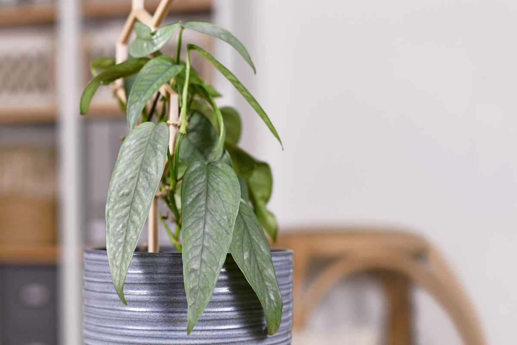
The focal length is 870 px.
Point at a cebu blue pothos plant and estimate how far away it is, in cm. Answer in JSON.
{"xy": [188, 171], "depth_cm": 52.6}
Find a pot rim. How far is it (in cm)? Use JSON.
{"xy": [169, 252], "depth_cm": 59.9}
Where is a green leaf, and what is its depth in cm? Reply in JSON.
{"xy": [132, 195], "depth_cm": 50.4}
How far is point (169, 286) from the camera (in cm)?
51.8
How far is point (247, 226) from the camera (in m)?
0.537
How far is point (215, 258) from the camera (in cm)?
49.6
